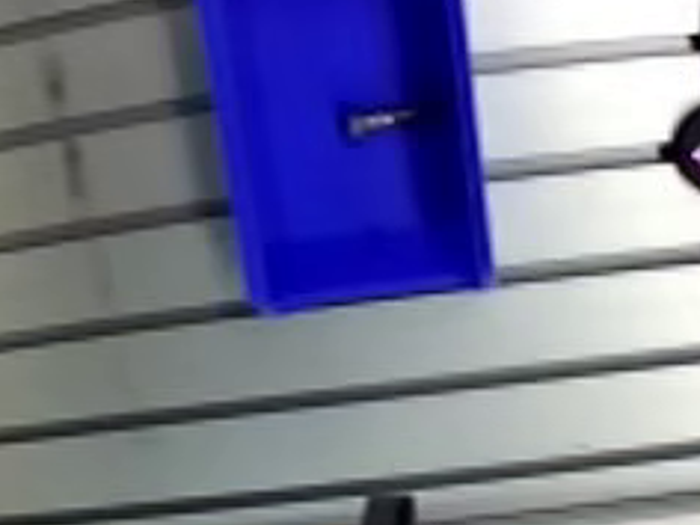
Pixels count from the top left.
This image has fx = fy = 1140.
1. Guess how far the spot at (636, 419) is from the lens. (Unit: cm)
54.4 cm
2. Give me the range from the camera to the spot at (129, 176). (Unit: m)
0.535 m
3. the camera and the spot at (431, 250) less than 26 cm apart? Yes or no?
no
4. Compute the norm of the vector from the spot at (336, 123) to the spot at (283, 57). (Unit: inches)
1.5 in
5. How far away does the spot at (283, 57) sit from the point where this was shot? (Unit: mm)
512 mm
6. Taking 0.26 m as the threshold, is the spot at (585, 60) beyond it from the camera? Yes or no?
yes
